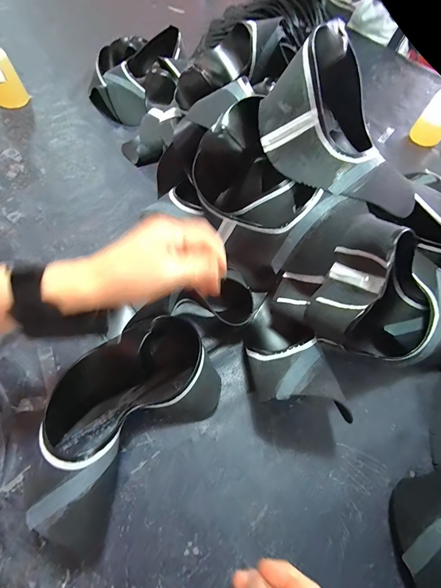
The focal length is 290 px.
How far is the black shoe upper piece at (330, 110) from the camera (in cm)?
31.8
